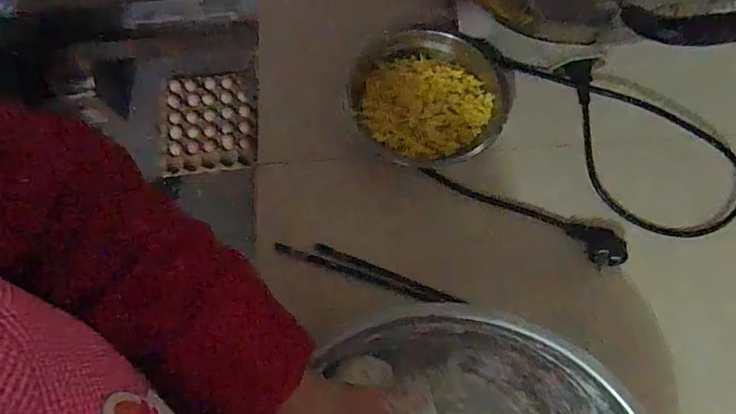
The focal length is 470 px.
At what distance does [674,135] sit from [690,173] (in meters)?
0.044

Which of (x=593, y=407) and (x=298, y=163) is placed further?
(x=298, y=163)

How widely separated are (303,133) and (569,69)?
0.294 metres

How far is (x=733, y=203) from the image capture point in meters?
0.478

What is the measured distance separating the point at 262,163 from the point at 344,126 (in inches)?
3.92

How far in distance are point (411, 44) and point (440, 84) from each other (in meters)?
0.057

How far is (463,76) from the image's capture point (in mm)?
515

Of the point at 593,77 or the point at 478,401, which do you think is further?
the point at 593,77

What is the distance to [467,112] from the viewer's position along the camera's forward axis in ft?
1.642

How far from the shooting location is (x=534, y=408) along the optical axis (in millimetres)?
437

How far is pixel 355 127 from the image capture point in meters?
0.508

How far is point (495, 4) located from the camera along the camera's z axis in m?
0.449

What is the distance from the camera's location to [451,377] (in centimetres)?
45.9

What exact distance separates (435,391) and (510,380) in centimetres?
7.2

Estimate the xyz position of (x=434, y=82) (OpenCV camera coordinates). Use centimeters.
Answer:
(7.1, -13.3, 50.7)

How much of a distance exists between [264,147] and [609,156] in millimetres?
373

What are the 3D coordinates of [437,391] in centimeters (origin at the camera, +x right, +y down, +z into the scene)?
(6.7, 17.9, 45.9)

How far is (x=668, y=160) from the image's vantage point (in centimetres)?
49.5

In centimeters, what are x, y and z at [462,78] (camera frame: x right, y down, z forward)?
(10.2, -13.9, 51.4)

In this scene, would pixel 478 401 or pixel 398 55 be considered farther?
pixel 398 55

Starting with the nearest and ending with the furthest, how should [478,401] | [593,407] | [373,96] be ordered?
[593,407]
[478,401]
[373,96]

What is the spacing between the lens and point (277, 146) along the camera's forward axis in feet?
1.671

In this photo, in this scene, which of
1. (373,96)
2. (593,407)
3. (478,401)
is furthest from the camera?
(373,96)
